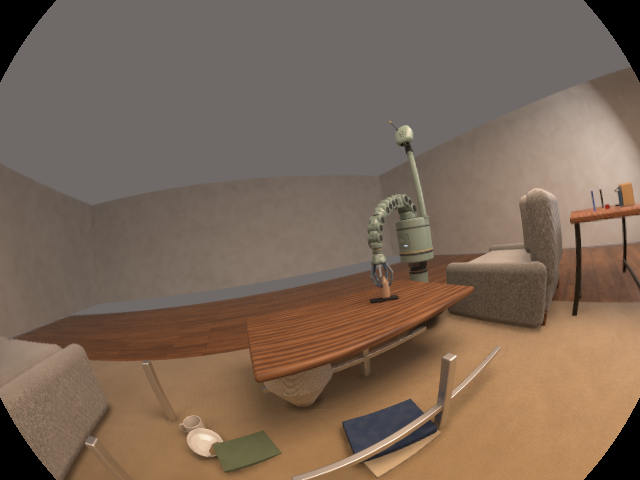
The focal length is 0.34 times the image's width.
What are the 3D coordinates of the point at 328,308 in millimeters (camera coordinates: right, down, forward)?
(53, 430, 1302)

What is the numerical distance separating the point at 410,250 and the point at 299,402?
130.5cm

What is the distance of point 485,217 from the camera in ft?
13.420

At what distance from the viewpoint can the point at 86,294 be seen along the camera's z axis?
3259mm

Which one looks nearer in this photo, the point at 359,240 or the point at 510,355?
the point at 510,355

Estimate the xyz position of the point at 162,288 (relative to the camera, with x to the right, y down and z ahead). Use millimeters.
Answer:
(-4423, 1362, 4804)

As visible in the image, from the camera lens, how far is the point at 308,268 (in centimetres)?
645.0

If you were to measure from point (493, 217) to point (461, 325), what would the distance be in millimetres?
4026

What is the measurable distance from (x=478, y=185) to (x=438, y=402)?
529.5 cm

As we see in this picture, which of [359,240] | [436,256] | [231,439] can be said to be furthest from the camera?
[359,240]

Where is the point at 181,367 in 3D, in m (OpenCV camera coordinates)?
(-1.131, 1.042, 1.282)

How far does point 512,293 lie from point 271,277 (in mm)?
5719

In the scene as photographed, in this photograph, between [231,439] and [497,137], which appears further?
[497,137]

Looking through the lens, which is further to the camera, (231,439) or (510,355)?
(510,355)

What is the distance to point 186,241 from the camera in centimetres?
518.5

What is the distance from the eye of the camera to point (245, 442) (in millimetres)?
604

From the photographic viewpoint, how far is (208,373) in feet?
4.057

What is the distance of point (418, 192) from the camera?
5.168 feet

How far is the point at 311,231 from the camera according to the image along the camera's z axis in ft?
21.551

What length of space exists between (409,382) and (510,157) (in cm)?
502.6

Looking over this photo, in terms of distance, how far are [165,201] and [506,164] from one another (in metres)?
8.758

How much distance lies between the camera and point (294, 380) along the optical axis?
78.4 centimetres

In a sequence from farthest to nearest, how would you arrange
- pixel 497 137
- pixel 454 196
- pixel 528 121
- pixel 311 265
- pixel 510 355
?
pixel 311 265, pixel 454 196, pixel 497 137, pixel 528 121, pixel 510 355
